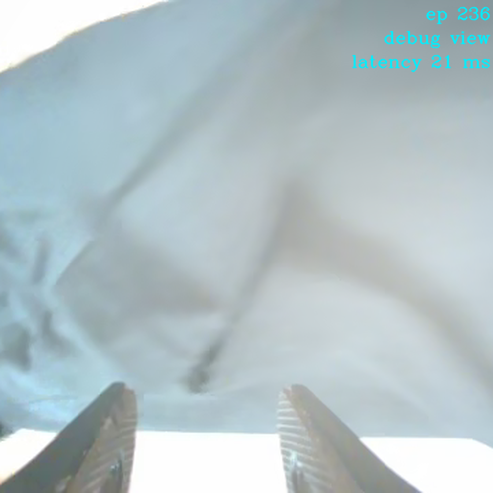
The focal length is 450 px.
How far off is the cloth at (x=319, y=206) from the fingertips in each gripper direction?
Right 1.8 in, then up 0.5 in, then forward 3.7 in.
